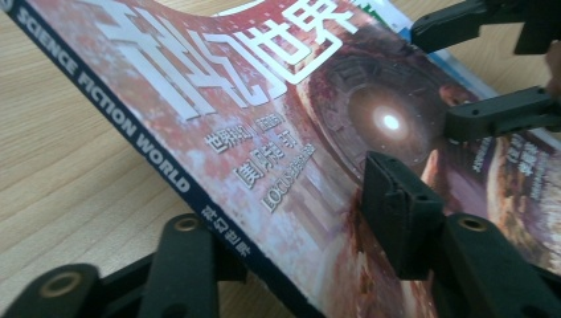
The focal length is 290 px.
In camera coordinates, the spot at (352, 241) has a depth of 8.7cm.
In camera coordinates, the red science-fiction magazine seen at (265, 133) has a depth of 9.2cm.
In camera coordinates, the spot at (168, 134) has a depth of 6.6cm.
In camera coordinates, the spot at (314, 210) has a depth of 8.4cm.
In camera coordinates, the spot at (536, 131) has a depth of 16.8cm.
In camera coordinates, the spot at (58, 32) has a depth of 6.2cm.
